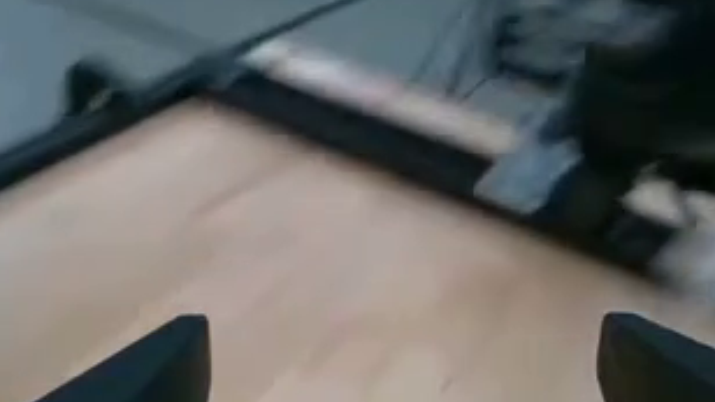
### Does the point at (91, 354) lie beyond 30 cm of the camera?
Yes

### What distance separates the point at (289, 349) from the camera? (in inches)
17.4 in

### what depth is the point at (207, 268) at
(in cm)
49.2 cm

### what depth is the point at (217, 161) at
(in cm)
60.4 cm

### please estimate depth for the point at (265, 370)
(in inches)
16.7 in

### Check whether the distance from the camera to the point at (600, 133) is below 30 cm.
No

